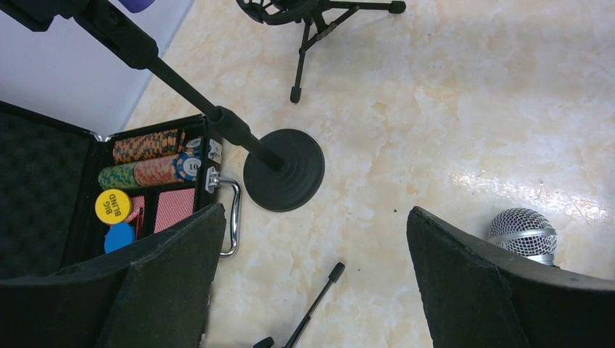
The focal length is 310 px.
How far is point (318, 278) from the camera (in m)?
0.350
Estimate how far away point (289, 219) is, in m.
0.385
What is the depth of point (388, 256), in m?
0.333
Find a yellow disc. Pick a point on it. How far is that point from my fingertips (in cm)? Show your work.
Where the fingertips would meet: pixel (312, 214), depth ≈ 14.9 cm
Yellow disc: pixel (114, 204), depth ≈ 44.7 cm
Ahead = object depth - fingertip depth = 44.7 - 14.9 = 29.8 cm
Right of the fingertips ≈ -28.5 cm
Down from the fingertips ≈ 2.5 cm
Distance = √(ahead² + right² + down²) = √(29.8² + (-28.5)² + 2.5²) = 41.3 cm
